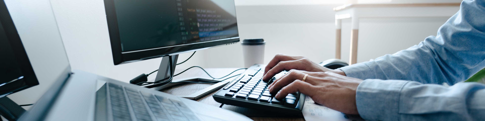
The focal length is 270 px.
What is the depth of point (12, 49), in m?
0.371
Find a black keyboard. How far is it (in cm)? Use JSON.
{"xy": [258, 93], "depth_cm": 50.3}
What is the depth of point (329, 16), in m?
2.113
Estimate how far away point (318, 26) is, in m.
2.146
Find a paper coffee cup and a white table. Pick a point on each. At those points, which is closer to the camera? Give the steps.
Paper coffee cup: at (253, 51), depth ~ 98.9 cm
White table: at (384, 13), depth ~ 158.0 cm
Compare the depths: 98.9 < 158.0
Closer: paper coffee cup
